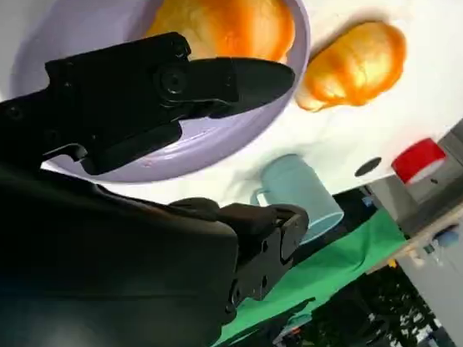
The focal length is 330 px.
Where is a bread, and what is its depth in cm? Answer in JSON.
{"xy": [225, 12], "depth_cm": 17.1}
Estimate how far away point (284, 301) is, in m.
0.87
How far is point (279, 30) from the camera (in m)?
0.19
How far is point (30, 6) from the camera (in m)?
0.16
